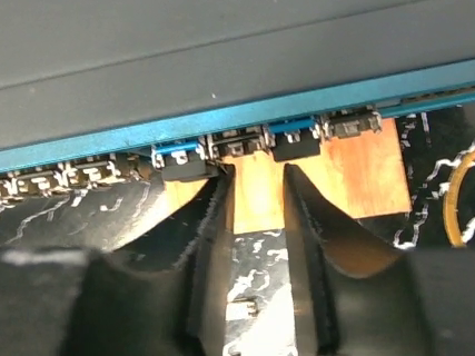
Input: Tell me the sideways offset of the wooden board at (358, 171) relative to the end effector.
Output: Right 8.8 centimeters.
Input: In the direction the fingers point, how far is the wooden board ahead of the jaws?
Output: 13.0 centimeters.
